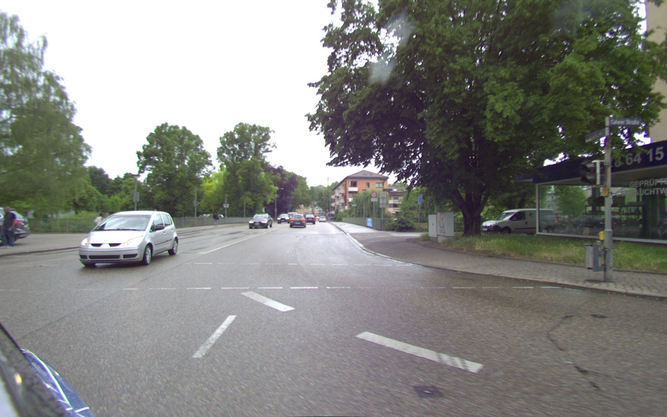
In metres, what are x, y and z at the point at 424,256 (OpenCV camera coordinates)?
(3.34, 1.66, 12.00)

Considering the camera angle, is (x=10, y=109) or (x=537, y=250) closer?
(x=537, y=250)

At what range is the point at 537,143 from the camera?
451 inches

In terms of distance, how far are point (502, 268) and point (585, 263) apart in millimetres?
2601

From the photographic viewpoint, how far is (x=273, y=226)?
31538 millimetres

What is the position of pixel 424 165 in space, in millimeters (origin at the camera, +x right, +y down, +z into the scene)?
(4854, -2058, 17550)

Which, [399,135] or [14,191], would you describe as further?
[14,191]

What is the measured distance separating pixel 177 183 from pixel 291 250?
212ft

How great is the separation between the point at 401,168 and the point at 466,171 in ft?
21.2

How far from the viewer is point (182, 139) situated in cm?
7447

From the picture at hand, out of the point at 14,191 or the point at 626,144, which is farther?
the point at 14,191

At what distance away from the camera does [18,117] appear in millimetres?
29357

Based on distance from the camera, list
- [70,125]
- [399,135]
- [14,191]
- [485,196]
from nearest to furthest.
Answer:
[485,196] < [399,135] < [14,191] < [70,125]

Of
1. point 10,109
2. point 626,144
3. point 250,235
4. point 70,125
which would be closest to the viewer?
point 626,144

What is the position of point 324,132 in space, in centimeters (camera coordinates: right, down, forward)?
(-19, -349, 1656)

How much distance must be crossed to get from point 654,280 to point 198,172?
242ft

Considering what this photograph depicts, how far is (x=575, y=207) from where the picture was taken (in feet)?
107

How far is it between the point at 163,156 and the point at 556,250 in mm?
71311

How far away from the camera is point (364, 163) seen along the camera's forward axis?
17031mm

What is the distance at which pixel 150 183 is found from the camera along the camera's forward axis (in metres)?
69.4

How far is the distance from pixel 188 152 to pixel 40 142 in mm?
35863

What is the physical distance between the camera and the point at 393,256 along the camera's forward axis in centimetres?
1201

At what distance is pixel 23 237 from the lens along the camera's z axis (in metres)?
15.5
